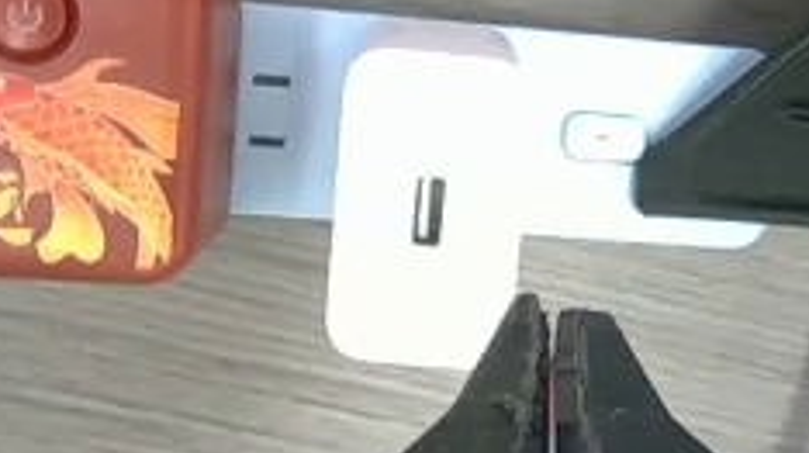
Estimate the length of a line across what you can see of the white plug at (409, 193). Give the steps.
Real size ≈ 3.1 cm
Opposite edges: (338, 188), (524, 201)
Size in the image = √((524 - 338)² + (201 - 188)²) = 186 px
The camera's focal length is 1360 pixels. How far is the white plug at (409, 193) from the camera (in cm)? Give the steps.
Depth = focal length × real size / size in the image = 1360 × 3.1 / 186 = 22.7 cm
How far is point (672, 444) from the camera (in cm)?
10.2
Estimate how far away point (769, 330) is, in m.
0.34
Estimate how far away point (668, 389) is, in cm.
33.2
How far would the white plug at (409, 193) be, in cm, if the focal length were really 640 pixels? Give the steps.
Depth = focal length × real size / size in the image = 640 × 3.1 / 186 = 10.7 cm
